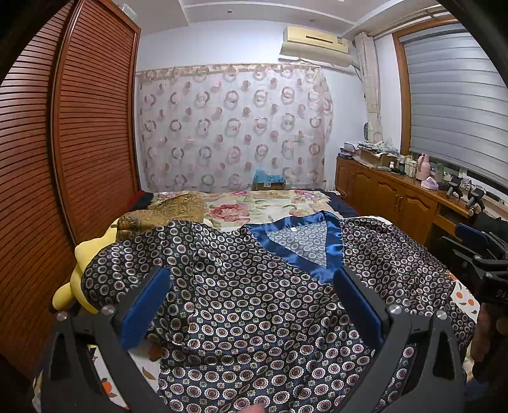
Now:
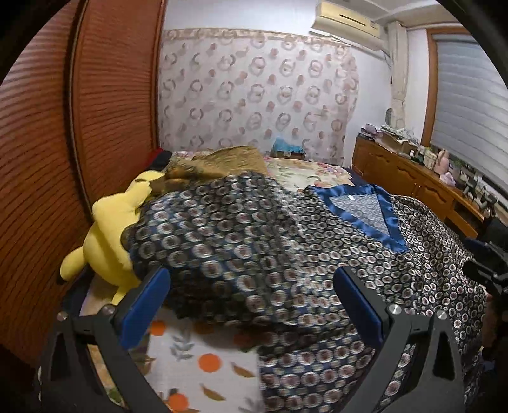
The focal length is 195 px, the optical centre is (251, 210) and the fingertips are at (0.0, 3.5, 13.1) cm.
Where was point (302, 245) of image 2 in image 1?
[218, 282]
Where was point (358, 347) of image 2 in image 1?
[248, 375]
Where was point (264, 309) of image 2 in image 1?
[165, 331]
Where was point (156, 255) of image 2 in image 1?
[99, 299]
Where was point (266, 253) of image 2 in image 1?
[170, 289]
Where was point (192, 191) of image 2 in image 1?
[131, 240]
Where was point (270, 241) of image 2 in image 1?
[177, 279]
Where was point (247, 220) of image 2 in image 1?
[160, 263]
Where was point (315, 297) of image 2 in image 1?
[211, 327]
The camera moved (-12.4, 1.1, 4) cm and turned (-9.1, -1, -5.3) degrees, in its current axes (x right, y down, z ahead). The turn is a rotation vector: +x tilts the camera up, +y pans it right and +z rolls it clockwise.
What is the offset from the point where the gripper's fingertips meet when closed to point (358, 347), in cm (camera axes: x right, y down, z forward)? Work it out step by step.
In image 1: (248, 375)
Lens distortion: too large to triangulate
Depth ≈ 13.6 cm
Right of the camera ≈ 10.7 cm
Down from the camera ≈ 13.6 cm
Offset = (right, down, depth) - fingertips = (10.7, 13.6, 13.6) - (0.0, 3.5, 13.1) = (10.7, 10.1, 0.5) cm
Between the fingers? no
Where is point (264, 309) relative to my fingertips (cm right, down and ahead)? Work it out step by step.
In image 1: (165, 331)
Lens distortion: too large to triangulate
Depth ≈ 15.1 cm
Right of the camera ≈ 1.1 cm
Down from the camera ≈ 8.4 cm
Offset = (right, down, depth) - fingertips = (1.1, 8.4, 15.1) - (0.0, 3.5, 13.1) = (1.1, 4.9, 2.0) cm
Between the fingers? no
